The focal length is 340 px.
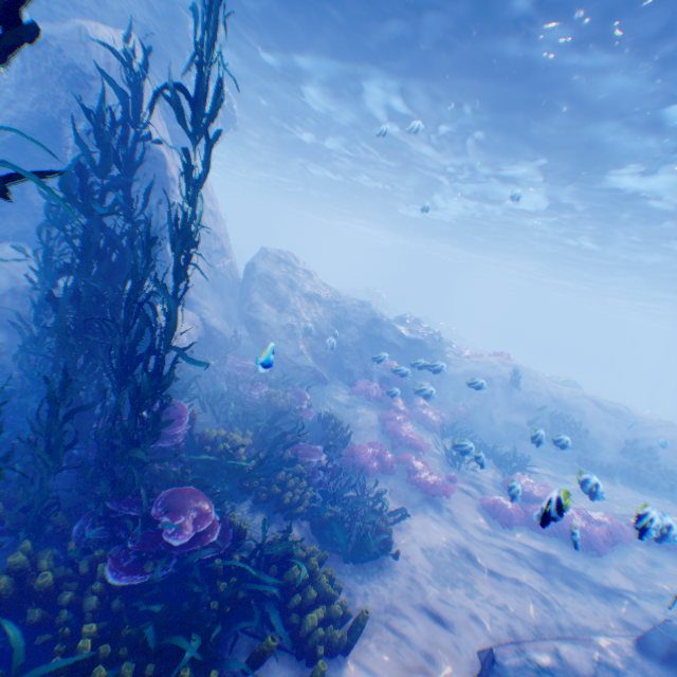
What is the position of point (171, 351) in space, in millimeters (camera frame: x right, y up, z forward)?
(-5272, -418, 10711)

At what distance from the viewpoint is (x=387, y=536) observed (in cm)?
772

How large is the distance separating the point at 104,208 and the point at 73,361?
2634mm

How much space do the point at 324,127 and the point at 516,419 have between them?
61.6ft

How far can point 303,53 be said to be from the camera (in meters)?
12.7

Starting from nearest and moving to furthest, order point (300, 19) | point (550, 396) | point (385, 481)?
point (385, 481), point (300, 19), point (550, 396)

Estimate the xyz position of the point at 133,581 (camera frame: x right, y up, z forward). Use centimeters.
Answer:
(-261, -310, 432)

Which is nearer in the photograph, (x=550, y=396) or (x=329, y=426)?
(x=329, y=426)

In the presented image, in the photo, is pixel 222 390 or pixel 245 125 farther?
pixel 245 125

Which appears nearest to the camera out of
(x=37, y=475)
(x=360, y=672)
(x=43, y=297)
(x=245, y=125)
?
(x=360, y=672)

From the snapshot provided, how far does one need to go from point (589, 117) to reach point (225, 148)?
28179 mm

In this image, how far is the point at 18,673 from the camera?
338cm

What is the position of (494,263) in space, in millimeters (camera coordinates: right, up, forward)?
(22615, 10809, 49062)

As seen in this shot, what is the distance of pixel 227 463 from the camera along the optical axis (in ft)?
21.6

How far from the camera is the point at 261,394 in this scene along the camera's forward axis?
10.9 m

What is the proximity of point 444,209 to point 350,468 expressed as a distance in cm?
2503

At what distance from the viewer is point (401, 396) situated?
15.8 meters

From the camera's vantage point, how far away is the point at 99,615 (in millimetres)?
4168

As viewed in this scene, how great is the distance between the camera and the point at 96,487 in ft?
18.1

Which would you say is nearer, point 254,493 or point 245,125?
point 254,493

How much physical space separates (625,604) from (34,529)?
38.6 ft

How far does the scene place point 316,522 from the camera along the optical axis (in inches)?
292

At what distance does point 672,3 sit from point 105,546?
14.4 metres
